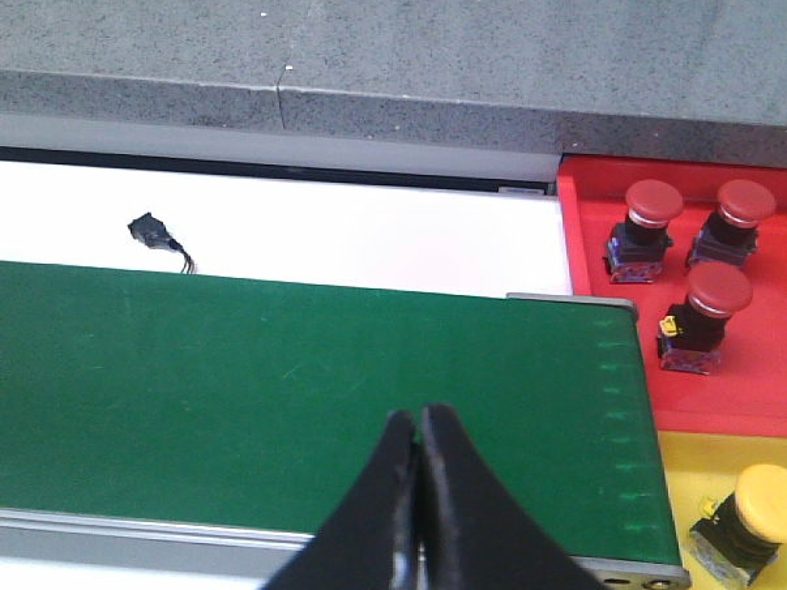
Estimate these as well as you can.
Turning the image 90 degrees clockwise, in which half would the yellow button @ (778, 507) land, bottom or top?
a) top b) bottom
b
If one arm comes in from the left edge of the photo and another from the right, which arm is farther from the red button @ (721, 291), left or right?
a) left b) right
a
In a per-half count of items, which half's total, right or left, does the red tray @ (770, 389) not add to?
a) left b) right
a
To centre the yellow tray @ (702, 464) in a zoomed-in view, which direction should the image itself be dragged, left or right?
a) right b) left
b
